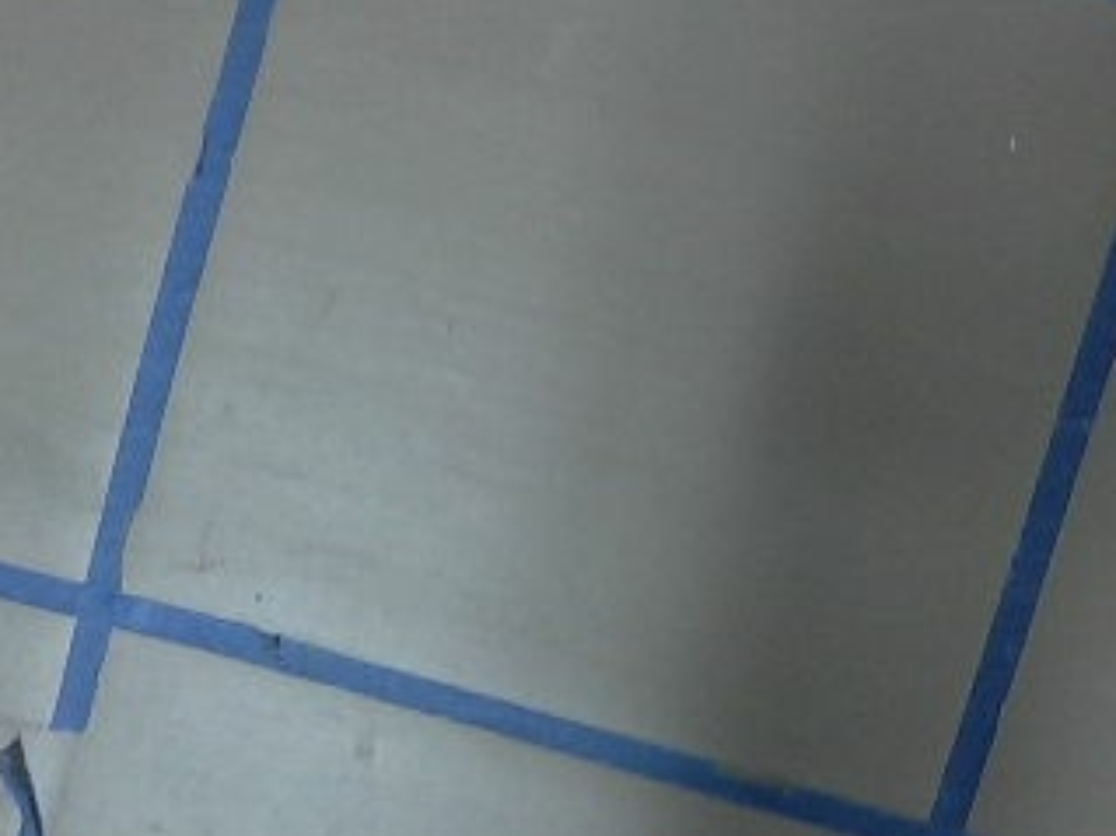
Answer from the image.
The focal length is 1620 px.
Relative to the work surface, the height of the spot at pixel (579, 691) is 0.000 metres.
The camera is 0.448 metres above the work surface.
